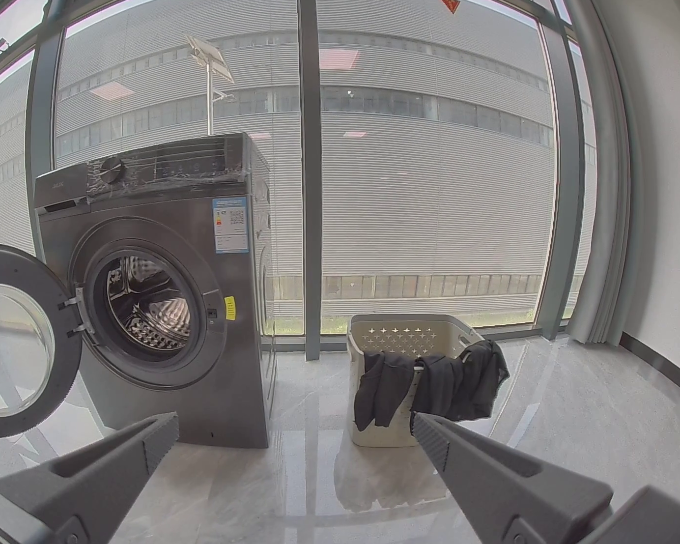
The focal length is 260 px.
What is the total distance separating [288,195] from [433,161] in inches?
27.40

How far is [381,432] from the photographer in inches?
26.18

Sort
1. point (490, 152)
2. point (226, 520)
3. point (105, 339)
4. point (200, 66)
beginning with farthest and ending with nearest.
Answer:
1. point (490, 152)
2. point (200, 66)
3. point (105, 339)
4. point (226, 520)

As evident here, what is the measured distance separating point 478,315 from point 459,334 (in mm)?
751

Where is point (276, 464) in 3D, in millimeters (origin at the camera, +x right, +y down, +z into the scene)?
(-160, 552, 599)

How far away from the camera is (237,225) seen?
46.6 centimetres

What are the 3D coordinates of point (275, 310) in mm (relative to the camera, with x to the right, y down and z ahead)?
(-305, 184, 1193)

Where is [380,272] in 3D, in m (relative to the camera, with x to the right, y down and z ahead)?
(0.194, 0.001, 1.248)

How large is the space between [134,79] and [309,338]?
1.534 m

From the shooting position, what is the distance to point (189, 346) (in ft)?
1.700

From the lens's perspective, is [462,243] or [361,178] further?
[462,243]

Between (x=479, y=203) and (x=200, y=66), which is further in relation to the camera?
(x=479, y=203)

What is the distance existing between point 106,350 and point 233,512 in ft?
1.791

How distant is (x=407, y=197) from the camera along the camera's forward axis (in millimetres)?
1180

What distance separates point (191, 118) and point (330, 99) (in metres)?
0.623

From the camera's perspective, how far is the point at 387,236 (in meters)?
1.210

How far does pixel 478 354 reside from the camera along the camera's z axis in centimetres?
59.9

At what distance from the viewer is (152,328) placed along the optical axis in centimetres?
65.9

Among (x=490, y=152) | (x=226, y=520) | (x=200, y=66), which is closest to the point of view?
(x=226, y=520)

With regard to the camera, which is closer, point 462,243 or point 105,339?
point 105,339

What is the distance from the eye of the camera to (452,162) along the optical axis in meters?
1.172

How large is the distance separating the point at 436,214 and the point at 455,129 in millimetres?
426

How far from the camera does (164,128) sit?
910mm
